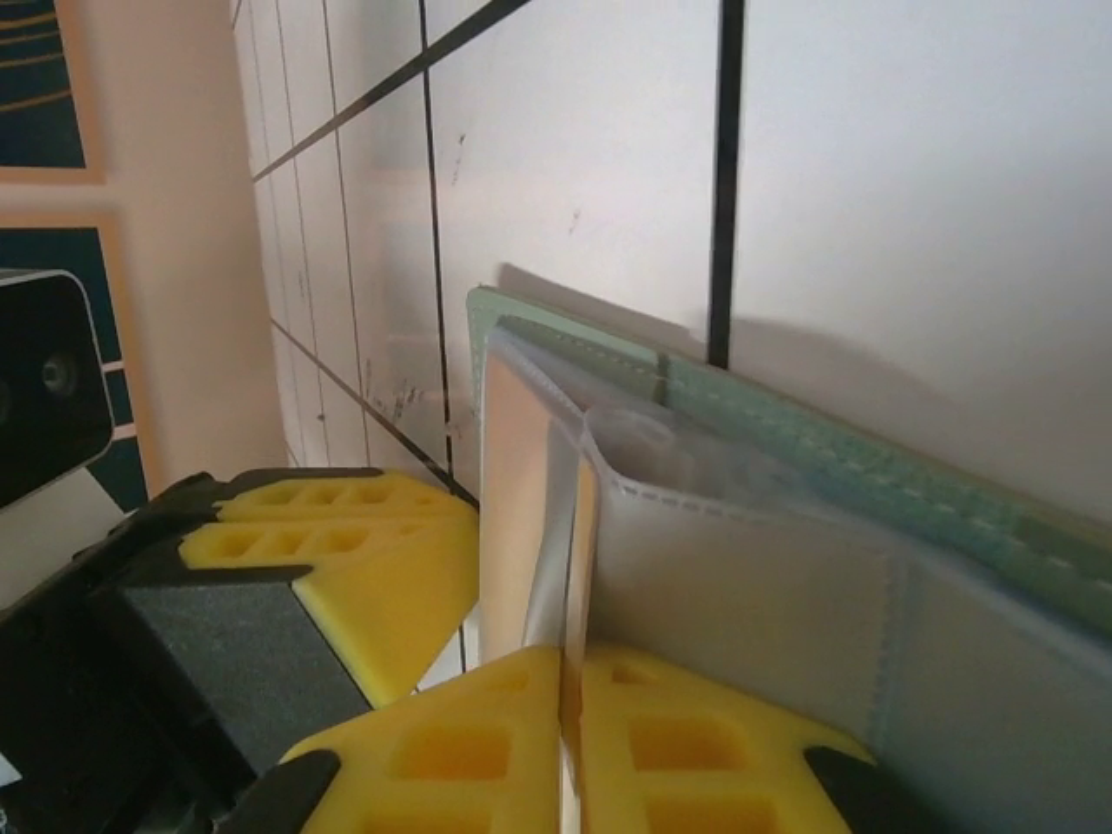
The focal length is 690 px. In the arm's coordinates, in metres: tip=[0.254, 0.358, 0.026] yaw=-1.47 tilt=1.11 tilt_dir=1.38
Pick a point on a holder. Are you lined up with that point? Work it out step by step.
Holder: pixel (834, 461)
Where the gripper would land if lowered straight down: (664, 648)
Error right in the picture ≈ 0.030 m
Error up in the picture ≈ 0.035 m
Picture right, in the arm's axes = (cos(yaw), sin(yaw)) = (cos(-1.47), sin(-1.47)) = (0.101, -0.995)
Picture up, in the arm's axes = (-sin(yaw), cos(yaw)) = (0.995, 0.101)
Move = error right * picture right + error up * picture up = 0.030 * (0.101, -0.995) + 0.035 * (0.995, 0.101) = (0.038, -0.026) m
New position = tip + move = (0.254, 0.358) + (0.038, -0.026) = (0.292, 0.332) m
Length of the move = sqrt(0.038^2 + (-0.026)^2) = 0.046 m
Lined up (within 0.02 m)? 0.046 >= 0.02, so no
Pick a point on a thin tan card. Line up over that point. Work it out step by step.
Thin tan card: pixel (582, 556)
Where the gripper would land if lowered straight down: (664, 648)
Error right in the picture ≈ 0.008 m, ignoring height (the point only appears left of the landing spot because of the viewpoint)
Error up in the picture ≈ 0.021 m
Picture right, in the arm's axes = (cos(yaw), sin(yaw)) = (cos(-1.47), sin(-1.47)) = (0.101, -0.995)
Picture up, in the arm's axes = (-sin(yaw), cos(yaw)) = (0.995, 0.101)
Move = error right * picture right + error up * picture up = 0.008 * (0.101, -0.995) + 0.021 * (0.995, 0.101) = (0.022, -0.006) m
New position = tip + move = (0.254, 0.358) + (0.022, -0.006) = (0.276, 0.352) m
Length of the move = sqrt(0.022^2 + (-0.006)^2) = 0.023 m
Lined up before moving (within 0.02 m)? 0.023 >= 0.02, so no
